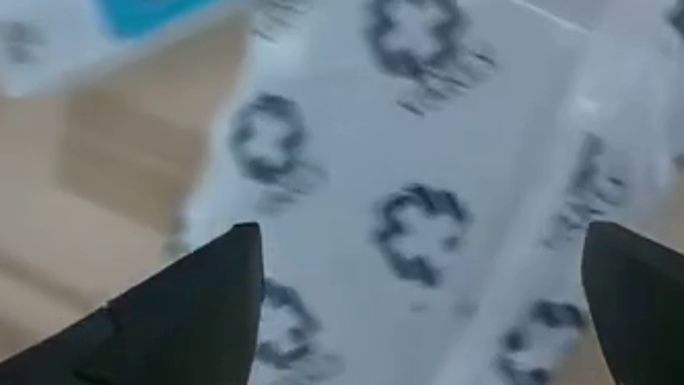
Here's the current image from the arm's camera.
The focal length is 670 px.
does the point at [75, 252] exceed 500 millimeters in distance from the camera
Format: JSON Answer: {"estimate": false}
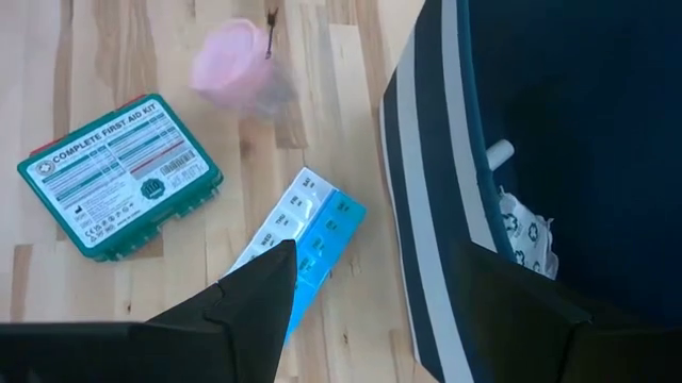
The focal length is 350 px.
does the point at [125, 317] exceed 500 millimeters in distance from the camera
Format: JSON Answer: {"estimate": false}
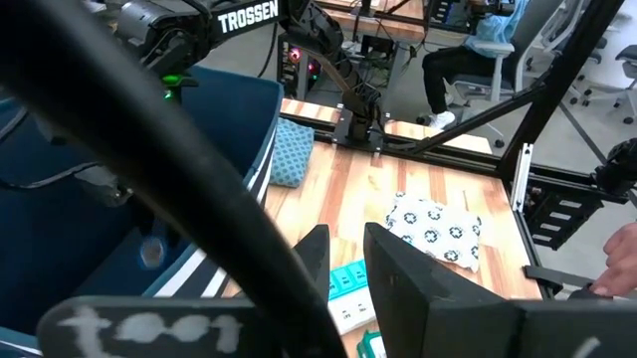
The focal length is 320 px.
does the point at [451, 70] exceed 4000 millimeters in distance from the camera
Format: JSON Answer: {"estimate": false}
